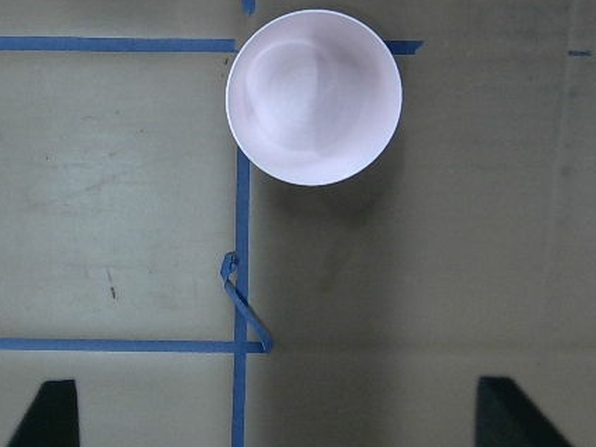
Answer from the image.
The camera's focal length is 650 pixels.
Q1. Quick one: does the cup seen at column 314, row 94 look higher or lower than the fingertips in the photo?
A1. higher

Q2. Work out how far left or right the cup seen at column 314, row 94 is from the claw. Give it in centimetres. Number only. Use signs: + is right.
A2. +5.0

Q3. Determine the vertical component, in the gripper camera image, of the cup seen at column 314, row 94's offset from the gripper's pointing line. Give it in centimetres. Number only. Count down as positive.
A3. -6.6

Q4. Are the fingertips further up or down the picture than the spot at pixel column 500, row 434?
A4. up

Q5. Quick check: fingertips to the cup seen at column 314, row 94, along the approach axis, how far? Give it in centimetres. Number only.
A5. 32.9

